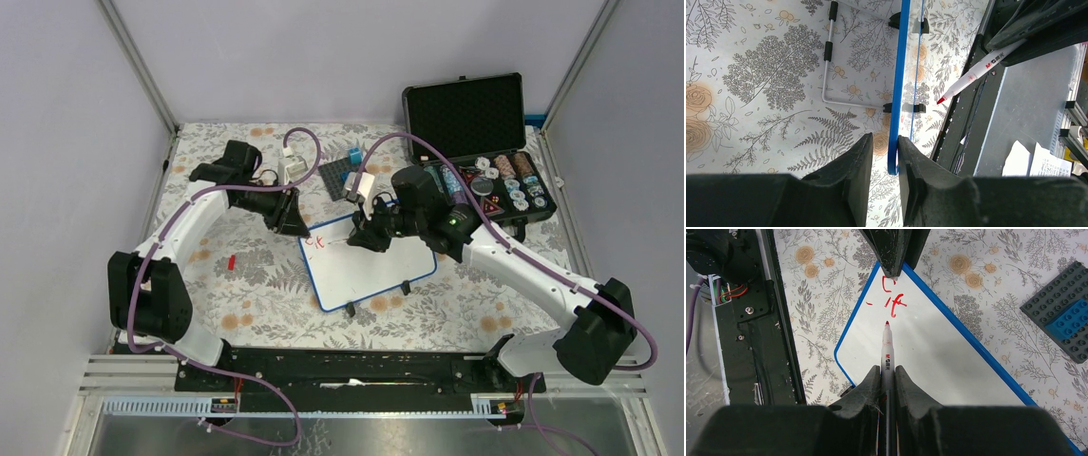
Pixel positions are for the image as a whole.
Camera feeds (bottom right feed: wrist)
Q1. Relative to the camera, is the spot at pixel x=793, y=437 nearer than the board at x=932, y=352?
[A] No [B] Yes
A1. [B] Yes

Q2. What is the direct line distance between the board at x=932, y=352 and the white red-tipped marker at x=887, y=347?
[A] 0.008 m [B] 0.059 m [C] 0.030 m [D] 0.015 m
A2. [B] 0.059 m

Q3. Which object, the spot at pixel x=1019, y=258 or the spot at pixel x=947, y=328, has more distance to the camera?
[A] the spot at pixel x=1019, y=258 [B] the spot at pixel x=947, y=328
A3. [A] the spot at pixel x=1019, y=258

